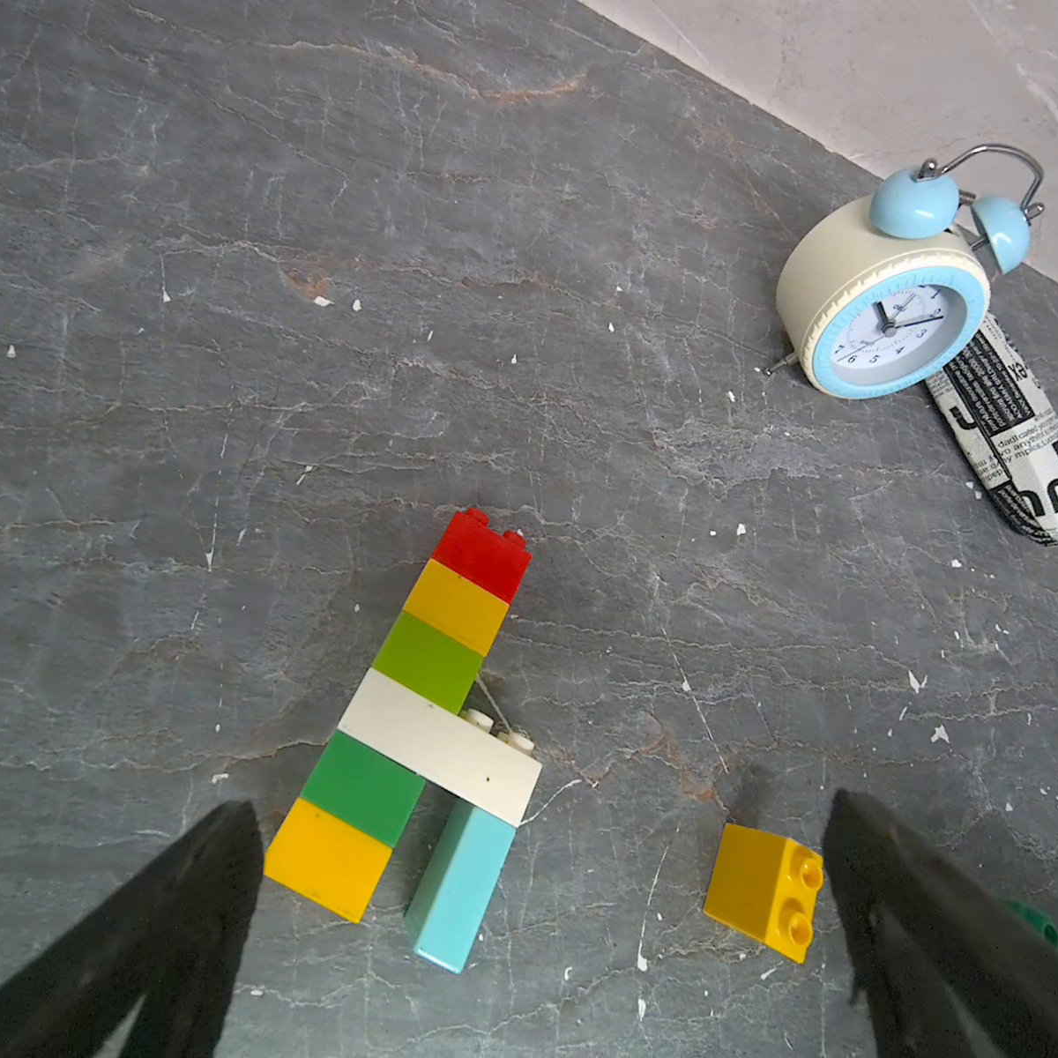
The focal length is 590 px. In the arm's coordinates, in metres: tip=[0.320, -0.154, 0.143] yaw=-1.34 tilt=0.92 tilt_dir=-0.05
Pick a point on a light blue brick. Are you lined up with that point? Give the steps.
Light blue brick: at (461, 885)
Spot straight below the gripper: (421, 804)
Offset right in the picture ≈ 0.008 m
Offset up in the picture ≈ -0.019 m
Picture right, in the arm's axes = (cos(yaw), sin(yaw)) = (cos(-1.34), sin(-1.34)) = (0.229, -0.973)
Picture up, in the arm's axes = (-sin(yaw), cos(yaw)) = (0.973, 0.229)
Move = offset right × picture right + offset up × picture up = 0.008 × (0.229, -0.973) + (-0.019) × (0.973, 0.229) = (-0.017, -0.012) m
Goal = tip + move = (0.320, -0.154) + (-0.017, -0.012) = (0.303, -0.166) m
Length of the move = √((-0.017)² + (-0.012)²) = 0.021 m
Lined up (within 0.02 m)? 0.021 ≥ 0.02, so no
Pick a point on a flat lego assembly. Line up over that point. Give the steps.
Flat lego assembly: at (435, 696)
Spot straight below the gripper: (421, 804)
Offset right in the picture ≈ -0.003 m
Offset up in the picture ≈ 0.031 m
Picture right, in the arm's axes = (cos(yaw), sin(yaw)) = (cos(-1.34), sin(-1.34)) = (0.229, -0.973)
Picture up, in the arm's axes = (-sin(yaw), cos(yaw)) = (0.973, 0.229)
Move = offset right × picture right + offset up × picture up = -0.003 × (0.229, -0.973) + 0.031 × (0.973, 0.229) = (0.029, 0.010) m
Goal = tip + move = (0.320, -0.154) + (0.029, 0.010) = (0.349, -0.144) m
Length of the move = √(0.029² + 0.010²) = 0.031 m
Lined up before moving (within 0.02 m)? 0.031 ≥ 0.02, so no
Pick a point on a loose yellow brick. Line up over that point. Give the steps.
Loose yellow brick: at (764, 892)
Spot straight below the gripper: (421, 804)
Offset right in the picture ≈ 0.113 m
Offset up in the picture ≈ -0.027 m
Picture right, in the arm's axes = (cos(yaw), sin(yaw)) = (cos(-1.34), sin(-1.34)) = (0.229, -0.973)
Picture up, in the arm's axes = (-sin(yaw), cos(yaw)) = (0.973, 0.229)
Move = offset right × picture right + offset up × picture up = 0.113 × (0.229, -0.973) + (-0.027) × (0.973, 0.229) = (0.000, -0.116) m
Goal = tip + move = (0.320, -0.154) + (0.000, -0.116) = (0.320, -0.270) m
Length of the move = √(0.000² + (-0.116)²) = 0.116 m
Lined up before moving (within 0.02 m)? 0.116 ≥ 0.02, so no
